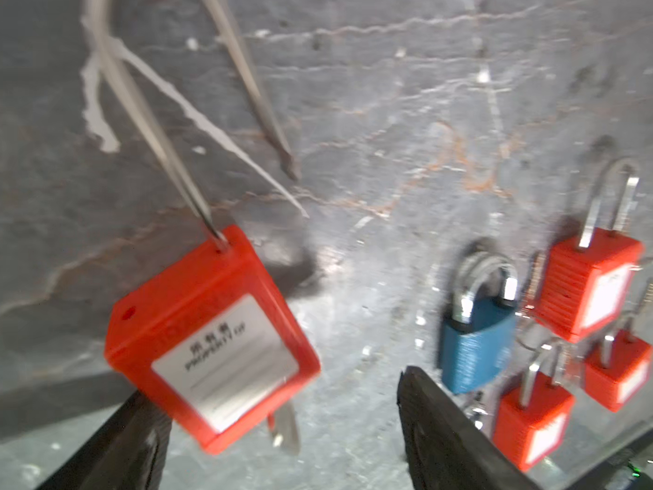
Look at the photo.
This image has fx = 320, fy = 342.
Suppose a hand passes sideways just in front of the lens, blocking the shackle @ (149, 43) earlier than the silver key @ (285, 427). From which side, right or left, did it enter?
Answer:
left
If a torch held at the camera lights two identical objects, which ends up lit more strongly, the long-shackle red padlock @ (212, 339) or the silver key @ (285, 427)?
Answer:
the long-shackle red padlock
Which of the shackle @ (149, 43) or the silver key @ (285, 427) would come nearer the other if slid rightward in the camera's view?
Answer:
the shackle
